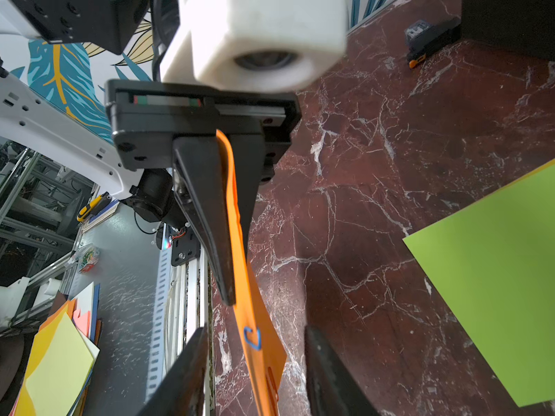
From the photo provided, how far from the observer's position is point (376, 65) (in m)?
0.433

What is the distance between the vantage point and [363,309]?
285mm

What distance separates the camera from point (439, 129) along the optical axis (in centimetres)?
33.1

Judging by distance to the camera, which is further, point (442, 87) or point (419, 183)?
point (442, 87)

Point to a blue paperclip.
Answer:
[252,338]

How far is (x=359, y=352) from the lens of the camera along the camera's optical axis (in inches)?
10.57

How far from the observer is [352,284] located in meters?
0.300

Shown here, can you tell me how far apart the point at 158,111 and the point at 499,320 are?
0.314m

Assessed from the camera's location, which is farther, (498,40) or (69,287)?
(69,287)

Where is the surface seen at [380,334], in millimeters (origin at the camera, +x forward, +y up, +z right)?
(268, -127, 109)

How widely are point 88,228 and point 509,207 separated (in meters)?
0.986

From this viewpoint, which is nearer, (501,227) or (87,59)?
(501,227)

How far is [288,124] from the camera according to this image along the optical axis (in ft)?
0.476

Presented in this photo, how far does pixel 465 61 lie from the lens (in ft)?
1.163

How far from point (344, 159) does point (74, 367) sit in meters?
0.617

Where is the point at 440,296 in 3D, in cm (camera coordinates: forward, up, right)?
(25.9, -8.4, 16.5)

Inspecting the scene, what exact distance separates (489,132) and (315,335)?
34.3 cm

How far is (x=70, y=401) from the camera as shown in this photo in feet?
1.270

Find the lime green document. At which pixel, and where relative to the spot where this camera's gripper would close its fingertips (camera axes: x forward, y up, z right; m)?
(510, 269), offset (0.148, -0.004, 0.225)
